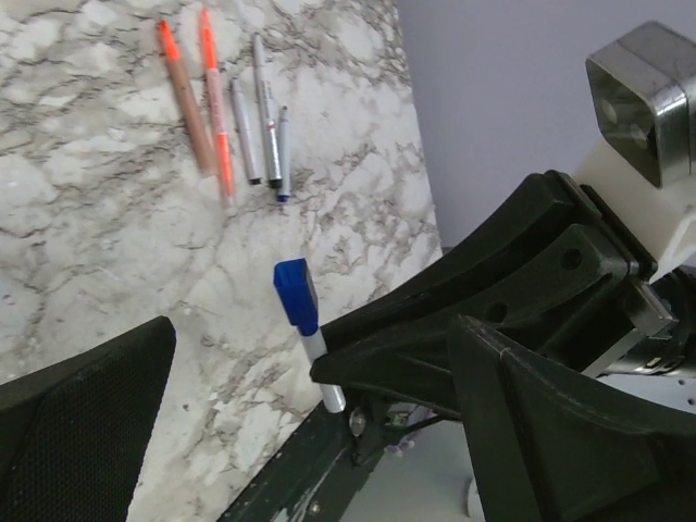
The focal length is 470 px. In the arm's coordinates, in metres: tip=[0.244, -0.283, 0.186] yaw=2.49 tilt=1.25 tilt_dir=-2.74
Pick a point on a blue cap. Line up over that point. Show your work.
Blue cap: pixel (291, 271)
Spot straight below the gripper: (35, 321)
Offset right in the image ≈ 0.012 m
Offset up in the image ≈ 0.018 m
Image right, in the arm's axes = (cos(yaw), sin(yaw)) = (cos(2.49), sin(2.49)) = (-0.795, 0.606)
Image up, in the arm's axes = (-sin(yaw), cos(yaw)) = (-0.606, -0.795)
Move = offset right × image right + offset up × image up = 0.012 × (-0.795, 0.606) + 0.018 × (-0.606, -0.795) = (-0.020, -0.007) m
Goal = tip + move = (0.244, -0.283) + (-0.020, -0.007) = (0.224, -0.290) m
Distance to move = √((-0.020)² + (-0.007)²) = 0.021 m
Lined up already (within 0.02 m)? 0.021 ≥ 0.02, so no
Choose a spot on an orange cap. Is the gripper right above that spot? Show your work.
Orange cap: pixel (173, 53)
Spot straight below the gripper: (35, 321)
Offset right in the image ≈ 0.072 m
Offset up in the image ≈ 0.178 m
Image right, in the arm's axes = (cos(yaw), sin(yaw)) = (cos(2.49), sin(2.49)) = (-0.795, 0.606)
Image up, in the arm's axes = (-sin(yaw), cos(yaw)) = (-0.606, -0.795)
Move = offset right × image right + offset up × image up = 0.072 × (-0.795, 0.606) + 0.178 × (-0.606, -0.795) = (-0.165, -0.098) m
Goal = tip + move = (0.244, -0.283) + (-0.165, -0.098) = (0.079, -0.381) m
Distance to move = √((-0.165)² + (-0.098)²) = 0.192 m
Lined up (within 0.02 m)? 0.192 ≥ 0.02, so no
